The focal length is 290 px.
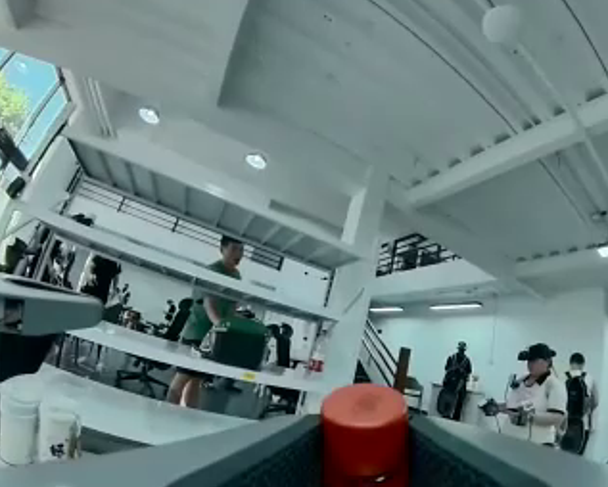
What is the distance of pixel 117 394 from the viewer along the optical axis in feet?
4.93

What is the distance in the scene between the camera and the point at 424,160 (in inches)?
88.60

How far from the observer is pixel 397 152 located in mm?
2280

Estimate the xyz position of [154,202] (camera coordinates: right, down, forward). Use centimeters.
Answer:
(-100.3, -28.3, 191.8)

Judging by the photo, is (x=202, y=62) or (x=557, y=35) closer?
(x=557, y=35)

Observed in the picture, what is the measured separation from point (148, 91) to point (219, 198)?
142.8 cm

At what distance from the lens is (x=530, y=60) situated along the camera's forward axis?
0.98m

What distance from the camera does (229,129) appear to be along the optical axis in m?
2.29

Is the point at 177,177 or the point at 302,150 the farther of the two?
the point at 302,150

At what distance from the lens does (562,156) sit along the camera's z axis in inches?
61.34

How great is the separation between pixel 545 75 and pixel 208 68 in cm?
216.6

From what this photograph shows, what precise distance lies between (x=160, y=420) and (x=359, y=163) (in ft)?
7.76

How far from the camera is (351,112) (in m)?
2.06

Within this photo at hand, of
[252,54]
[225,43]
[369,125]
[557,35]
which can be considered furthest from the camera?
[369,125]

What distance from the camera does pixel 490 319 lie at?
3.99m

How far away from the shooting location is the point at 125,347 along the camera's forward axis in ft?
3.88

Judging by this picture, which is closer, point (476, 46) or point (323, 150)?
point (476, 46)

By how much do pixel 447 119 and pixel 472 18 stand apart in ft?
2.47

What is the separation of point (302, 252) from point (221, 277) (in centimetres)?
75.7

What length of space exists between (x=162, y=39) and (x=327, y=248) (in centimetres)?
190.9

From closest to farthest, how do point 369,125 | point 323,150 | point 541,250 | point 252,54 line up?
point 252,54 < point 369,125 < point 323,150 < point 541,250

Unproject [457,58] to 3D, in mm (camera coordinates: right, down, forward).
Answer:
(809, -1083, 1364)

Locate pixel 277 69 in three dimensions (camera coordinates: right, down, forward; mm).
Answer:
(-220, -1193, 1907)
